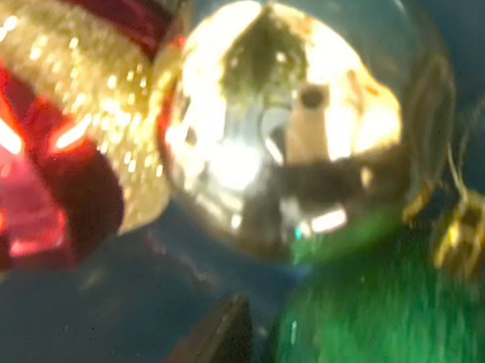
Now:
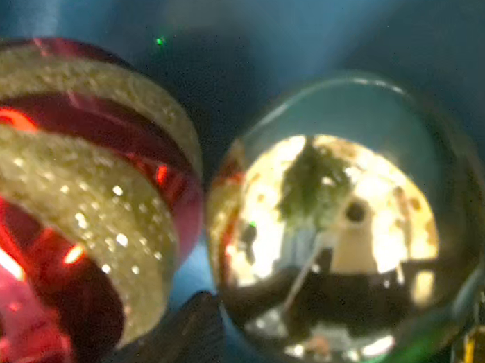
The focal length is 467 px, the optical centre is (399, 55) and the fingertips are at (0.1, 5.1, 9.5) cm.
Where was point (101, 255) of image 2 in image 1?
[99, 132]
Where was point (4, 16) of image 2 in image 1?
out of view
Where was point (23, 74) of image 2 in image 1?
out of view
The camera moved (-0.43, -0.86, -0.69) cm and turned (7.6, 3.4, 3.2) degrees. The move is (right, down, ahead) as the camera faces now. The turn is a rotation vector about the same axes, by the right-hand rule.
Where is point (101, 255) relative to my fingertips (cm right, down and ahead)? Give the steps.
Match in image 1: (99, 132)
Lens distortion: small
Without the rotation = (99, 132) rotated by (-7.6, -3.4, -3.2) degrees = (54, 221)
Shift in x = 54 - 101 = -47 px
Pixels from centre = 54 - 399 = -345 px
Depth = (focal length * move right - pixels from centre * move ahead) / shift = (467 * (-0.43) - (-345) * (-0.69)) / (-47) = (-200.81 - 238.05) / (-47) = -438.86 / (-47) = 9.3 cm
Right of the camera ≈ -6.0 cm
Down from the camera ≈ 3.8 cm
Offset = (right, down, depth) - fingertips = (-6.0, 3.8, 9.3) - (0.1, 5.1, 9.5) = (-6.1, -1.3, -0.2) cm
Would closing now pinch that exact spot? no
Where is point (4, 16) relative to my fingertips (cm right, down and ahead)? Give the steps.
Match in image 1: out of view, so can't triangulate
Estimated depth ≈ 13.9 cm
Right of the camera = (x - centre x) * depth / focal length = (4 - 399) * 13.9 / 467 = -11.8 cm
Down from the camera = (y - centre y) * depth / focal length = (16 - 55) * 13.9 / 467 = -1.2 cm
Offset = (right, down, depth) - fingertips = (-11.8, -1.2, 13.9) - (0.1, 5.1, 9.5) = (-11.9, -6.3, 4.4) cm
Would closing now pinch that exact spot? no
